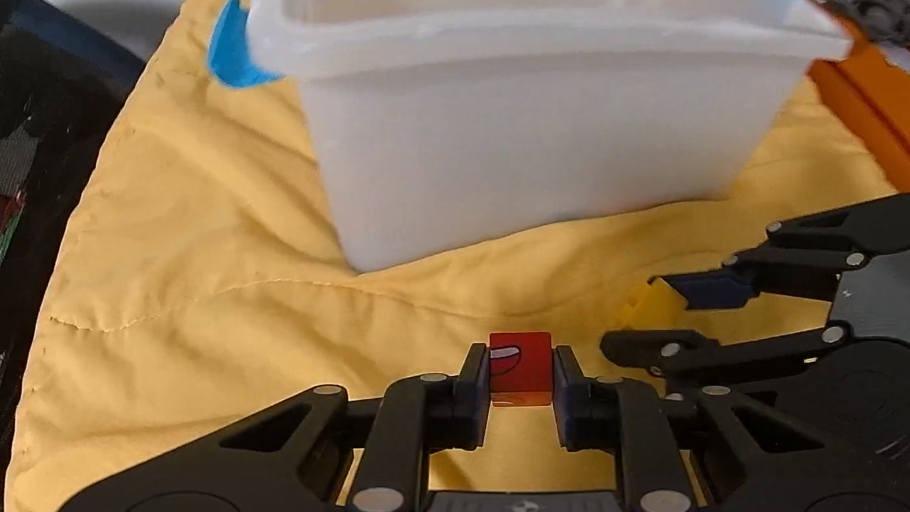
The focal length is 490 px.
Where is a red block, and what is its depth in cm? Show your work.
Position in the image: (519, 367)
Opposite edges: (519, 332), (521, 406)
Apparent size = √((521 - 519)² + (406 - 332)²) = 74 px
Actual size ≈ 2.2 cm
Distance = focal length · actual size / apparent size = 490 · 2.2 / 74 = 14.6 cm
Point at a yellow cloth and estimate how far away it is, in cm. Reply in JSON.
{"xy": [194, 240], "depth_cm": 20.9}
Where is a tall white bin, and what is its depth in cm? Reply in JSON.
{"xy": [521, 124], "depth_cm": 17.6}
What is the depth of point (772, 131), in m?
0.34
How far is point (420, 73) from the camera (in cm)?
14.0
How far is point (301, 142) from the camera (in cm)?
26.2
